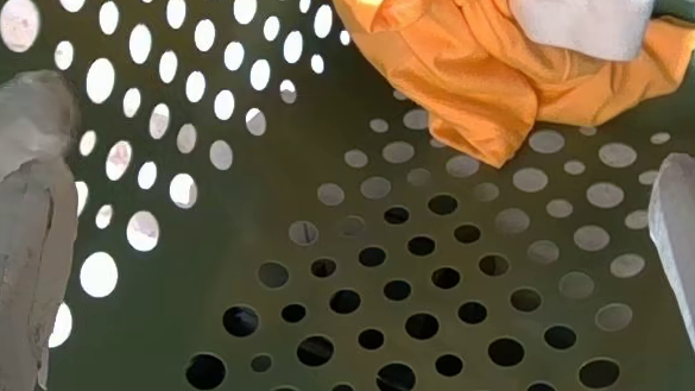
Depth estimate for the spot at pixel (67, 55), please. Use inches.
Depth: 9.6 inches.
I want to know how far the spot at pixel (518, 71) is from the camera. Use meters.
Approximately 0.354 meters.
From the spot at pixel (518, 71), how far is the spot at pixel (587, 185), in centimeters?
It's about 6.0 centimeters.
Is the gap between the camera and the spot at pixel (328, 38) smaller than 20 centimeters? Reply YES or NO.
NO
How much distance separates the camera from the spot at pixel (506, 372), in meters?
0.253 meters.
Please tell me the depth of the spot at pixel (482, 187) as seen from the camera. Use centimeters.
Looks like 35.6 centimeters.
